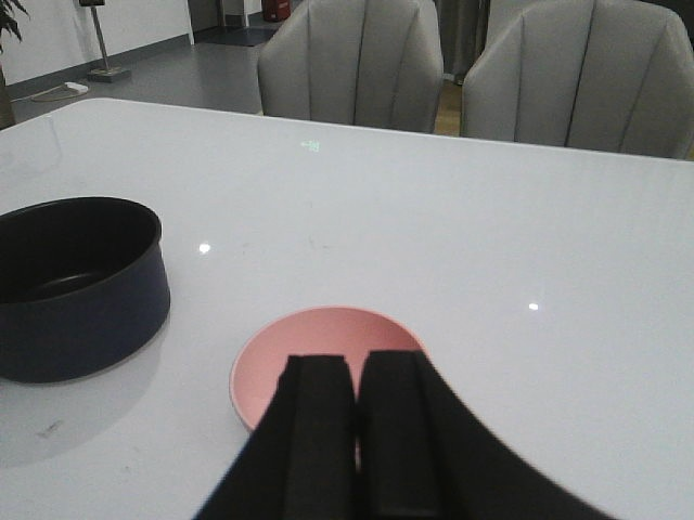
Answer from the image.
Operator: Could you estimate how far the point at (120, 402) is from the camera?
Robot: 411mm
Operator: Could you estimate how far the point at (538, 317) is from the camera?
Robot: 492mm
Operator: Could you estimate how far the point at (389, 74) is from the camera?
Robot: 1346mm
Operator: Could you estimate how far the point at (642, 194) is from the camera?
Robot: 698mm
Operator: Could you estimate how far the point at (348, 120) is from the camera?
Robot: 1450mm
